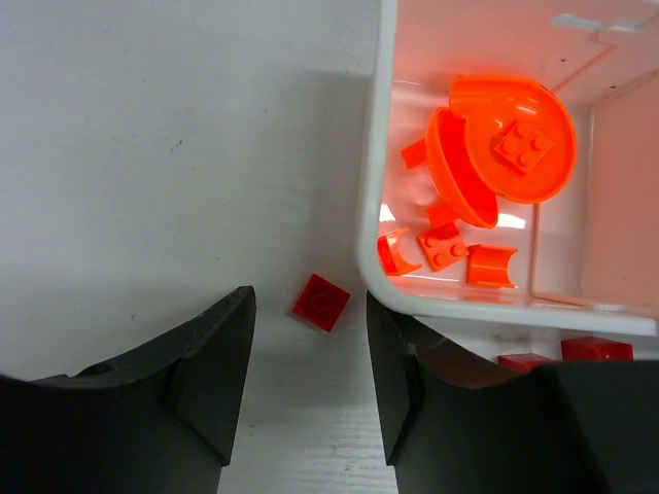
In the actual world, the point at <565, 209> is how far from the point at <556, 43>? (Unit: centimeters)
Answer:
approx. 6.8 centimeters
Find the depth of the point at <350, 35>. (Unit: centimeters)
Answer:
approx. 16.6 centimeters
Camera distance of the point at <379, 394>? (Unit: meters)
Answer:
approx. 0.119 meters
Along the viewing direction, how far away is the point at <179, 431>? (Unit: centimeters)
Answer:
approx. 7.4 centimeters
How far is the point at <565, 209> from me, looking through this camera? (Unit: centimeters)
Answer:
approx. 16.9 centimeters
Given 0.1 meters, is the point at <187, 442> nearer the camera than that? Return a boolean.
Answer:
true
